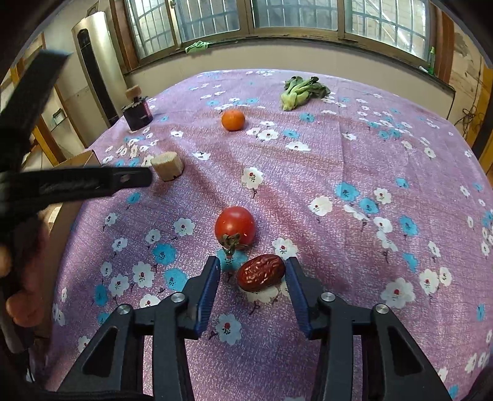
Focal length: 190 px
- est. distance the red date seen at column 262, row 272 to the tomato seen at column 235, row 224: 3.6 cm
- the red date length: 3.2 cm
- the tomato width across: 2.8 cm
